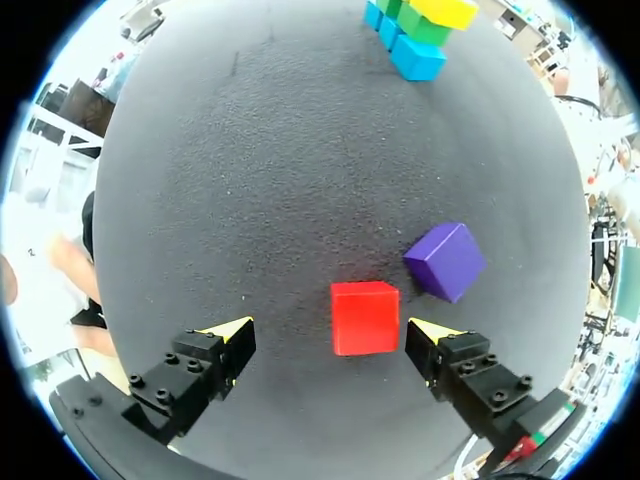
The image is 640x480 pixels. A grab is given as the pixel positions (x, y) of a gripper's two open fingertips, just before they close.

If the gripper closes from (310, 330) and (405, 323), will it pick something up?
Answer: Yes

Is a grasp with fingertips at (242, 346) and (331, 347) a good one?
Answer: No

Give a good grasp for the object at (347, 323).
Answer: [[311, 313], [405, 308]]

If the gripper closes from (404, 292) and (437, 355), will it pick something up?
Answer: No

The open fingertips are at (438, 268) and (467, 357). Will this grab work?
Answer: No

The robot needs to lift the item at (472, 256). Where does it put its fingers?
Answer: [[408, 201], [463, 305]]

